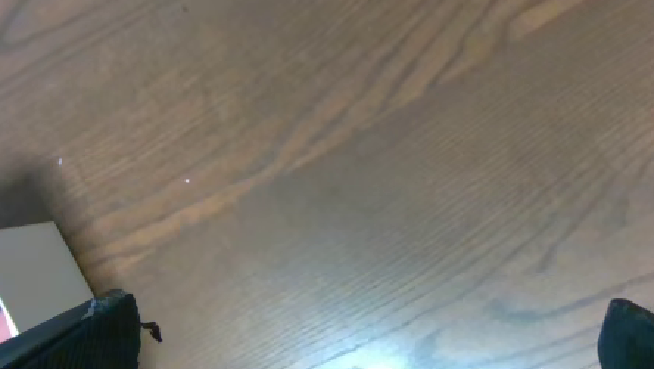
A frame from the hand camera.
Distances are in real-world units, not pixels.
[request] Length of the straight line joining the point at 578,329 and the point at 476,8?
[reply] 28.5 centimeters
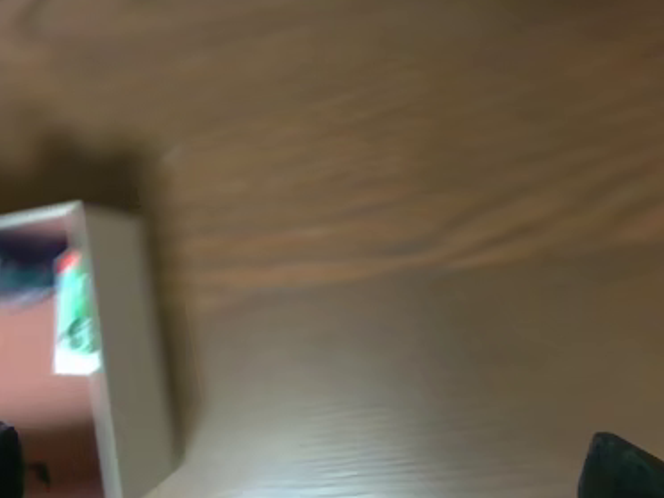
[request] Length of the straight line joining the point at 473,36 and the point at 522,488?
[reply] 30.7 centimeters
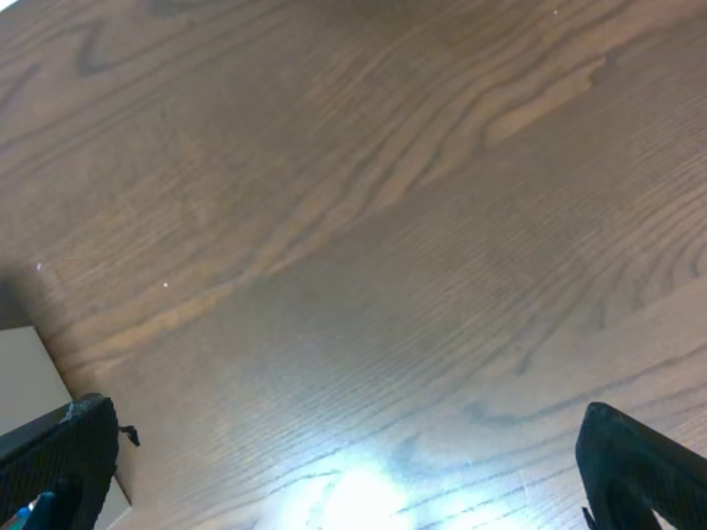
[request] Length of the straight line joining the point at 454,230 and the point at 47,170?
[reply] 37.8 centimeters
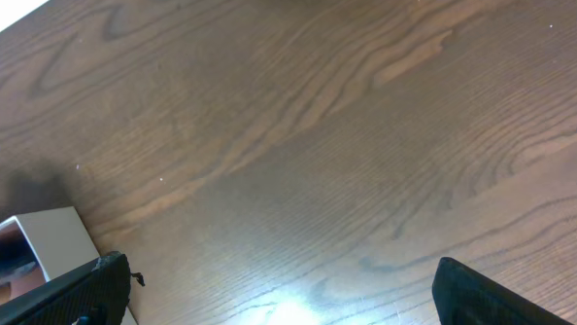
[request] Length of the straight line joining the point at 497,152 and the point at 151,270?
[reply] 47.9 centimeters
